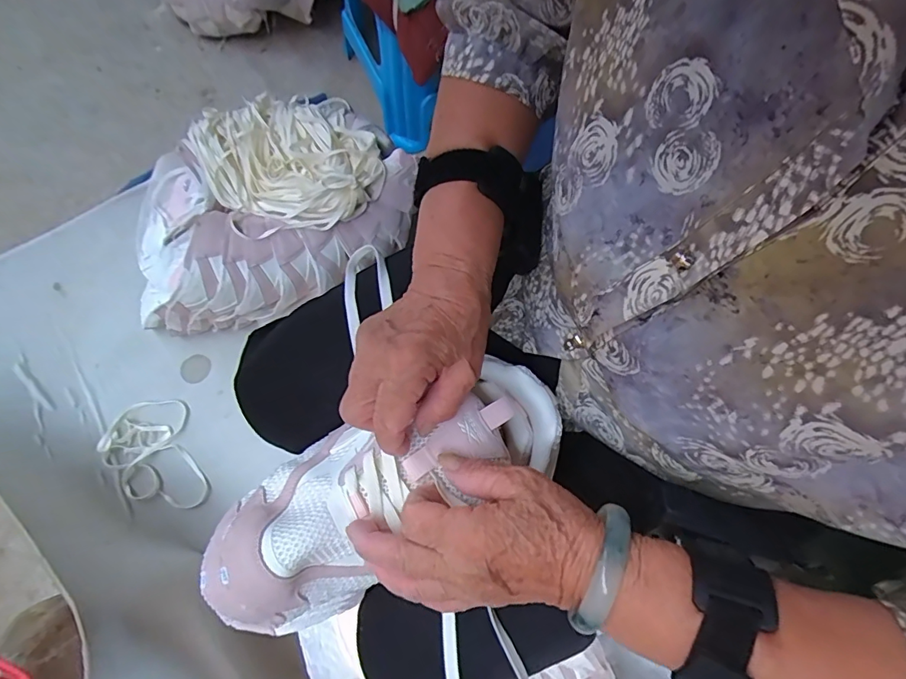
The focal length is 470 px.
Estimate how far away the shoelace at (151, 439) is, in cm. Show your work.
Edges: (98, 441), (206, 500)
Physical size ≈ 19.2 cm
Apparent size = √((206 − 98)² + (500 − 441)²) = 123 px
Distance from the camera = focal length × physical size ÷ apparent size = 470 × 19.2 ÷ 123 = 73.4 cm
